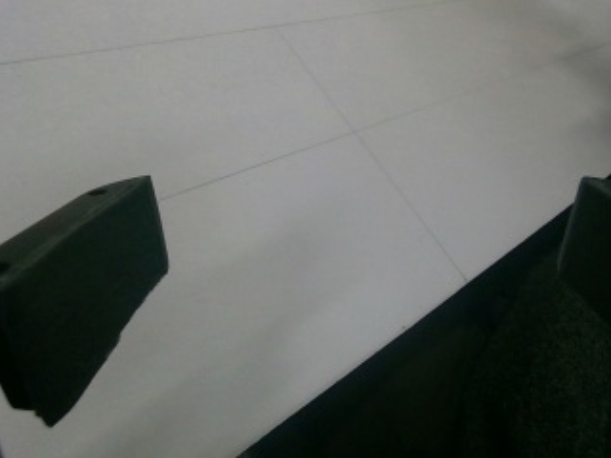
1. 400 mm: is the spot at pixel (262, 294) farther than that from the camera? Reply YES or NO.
NO
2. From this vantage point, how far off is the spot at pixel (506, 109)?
about 301 mm
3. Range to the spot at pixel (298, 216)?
about 201 mm
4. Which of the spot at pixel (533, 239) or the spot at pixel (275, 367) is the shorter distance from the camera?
the spot at pixel (275, 367)
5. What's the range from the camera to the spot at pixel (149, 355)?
about 153 mm
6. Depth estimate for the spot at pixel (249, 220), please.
about 192 mm
